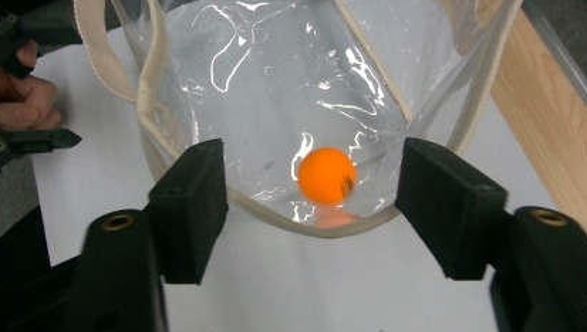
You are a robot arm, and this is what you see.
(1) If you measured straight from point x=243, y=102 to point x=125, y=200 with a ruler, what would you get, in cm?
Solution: Approximately 16.4 cm.
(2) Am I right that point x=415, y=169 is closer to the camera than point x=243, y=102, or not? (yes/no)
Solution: Yes.
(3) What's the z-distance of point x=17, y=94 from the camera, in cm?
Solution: Approximately 29.3 cm.
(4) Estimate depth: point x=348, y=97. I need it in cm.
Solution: Approximately 33.6 cm.
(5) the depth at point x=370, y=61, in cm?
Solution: Approximately 34.1 cm.
